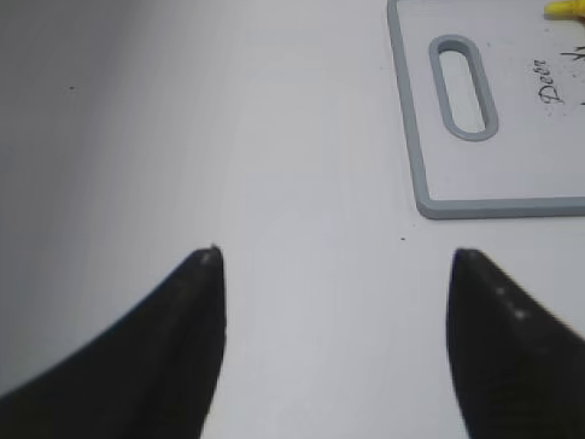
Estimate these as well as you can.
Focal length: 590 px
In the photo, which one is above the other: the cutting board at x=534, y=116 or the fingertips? the cutting board at x=534, y=116
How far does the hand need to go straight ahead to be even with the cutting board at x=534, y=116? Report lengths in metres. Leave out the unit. 0.314
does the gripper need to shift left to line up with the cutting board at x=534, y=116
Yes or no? no
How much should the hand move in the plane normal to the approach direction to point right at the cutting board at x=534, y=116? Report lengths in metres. 0.150 right, 0.067 down
